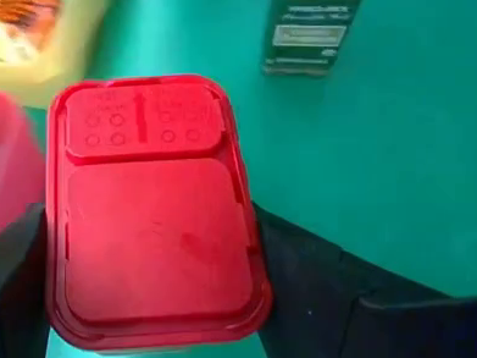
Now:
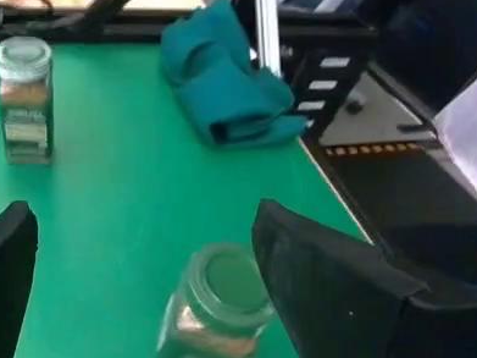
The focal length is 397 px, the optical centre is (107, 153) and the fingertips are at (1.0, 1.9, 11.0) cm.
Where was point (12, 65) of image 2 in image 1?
out of view
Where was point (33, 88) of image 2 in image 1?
out of view
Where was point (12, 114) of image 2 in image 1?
[295, 11]
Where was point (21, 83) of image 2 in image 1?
out of view
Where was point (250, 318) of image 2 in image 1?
out of view
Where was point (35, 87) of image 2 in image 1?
out of view
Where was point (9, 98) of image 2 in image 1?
out of view
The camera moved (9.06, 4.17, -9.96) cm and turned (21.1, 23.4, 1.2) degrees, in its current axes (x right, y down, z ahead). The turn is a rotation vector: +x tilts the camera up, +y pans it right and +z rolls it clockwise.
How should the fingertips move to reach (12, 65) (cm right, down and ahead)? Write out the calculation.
Same point in image 1: out of view, so can't triangulate
Depth by eye: about 32.2 cm
Right of the camera = (x - centre x) * depth / focal length = (12 - 107) * 32.2 / 397 = -7.7 cm
Down from the camera = (y - centre y) * depth / focal length = (65 - 153) * 32.2 / 397 = -7.1 cm
Offset = (right, down, depth) - fingertips = (-7.7, -7.1, 32.2) - (1.0, 1.9, 11.0) = (-8.7, -9.0, 21.2) cm
Between the fingers? no
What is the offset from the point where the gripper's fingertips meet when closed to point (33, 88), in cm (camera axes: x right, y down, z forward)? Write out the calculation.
Same point in image 1: out of view, so can't triangulate
Depth by eye: about 33.5 cm
Right of the camera = (x - centre x) * depth / focal length = (33 - 107) * 33.5 / 397 = -6.2 cm
Down from the camera = (y - centre y) * depth / focal length = (88 - 153) * 33.5 / 397 = -5.5 cm
Offset = (right, down, depth) - fingertips = (-6.2, -5.5, 33.5) - (1.0, 1.9, 11.0) = (-7.2, -7.4, 22.5) cm
Between the fingers? no
